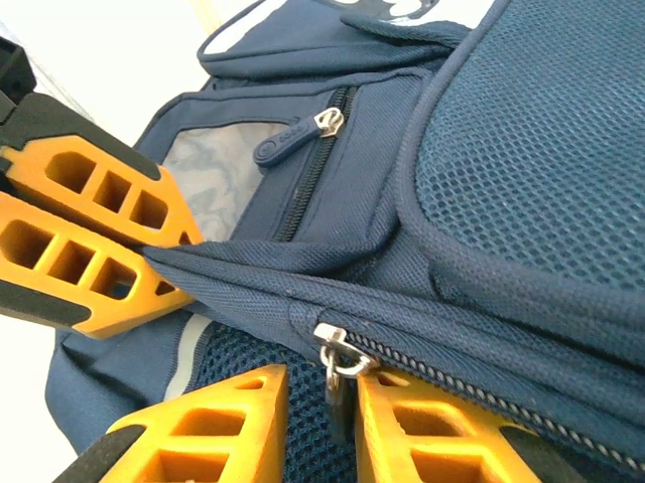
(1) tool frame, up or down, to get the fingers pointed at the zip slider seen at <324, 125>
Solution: up
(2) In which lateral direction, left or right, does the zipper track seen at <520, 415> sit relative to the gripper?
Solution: right
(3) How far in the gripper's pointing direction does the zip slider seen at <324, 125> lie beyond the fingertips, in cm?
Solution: 9.4 cm
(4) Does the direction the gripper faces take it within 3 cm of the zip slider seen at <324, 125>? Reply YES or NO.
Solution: NO
